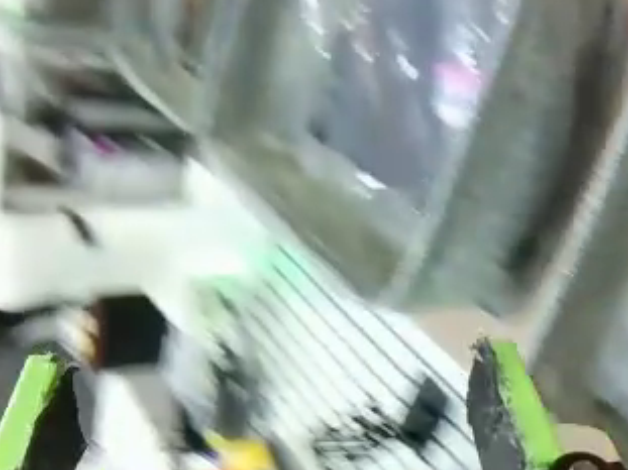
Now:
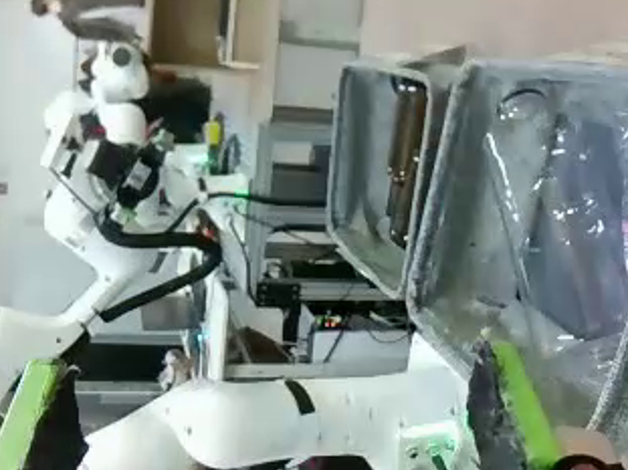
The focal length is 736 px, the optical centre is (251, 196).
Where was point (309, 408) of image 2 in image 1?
[93, 242]
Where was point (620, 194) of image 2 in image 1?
[433, 36]
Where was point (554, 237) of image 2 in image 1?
[359, 76]
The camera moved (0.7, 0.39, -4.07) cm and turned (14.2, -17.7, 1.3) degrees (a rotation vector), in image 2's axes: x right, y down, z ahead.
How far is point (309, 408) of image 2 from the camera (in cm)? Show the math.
In image 1: (93, 242)
Lens distortion: too large to triangulate
Estimated depth ≈ 94.3 cm
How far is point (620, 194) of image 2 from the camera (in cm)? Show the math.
In image 1: (433, 36)
Lens distortion: too large to triangulate
Estimated depth ≈ 49.3 cm
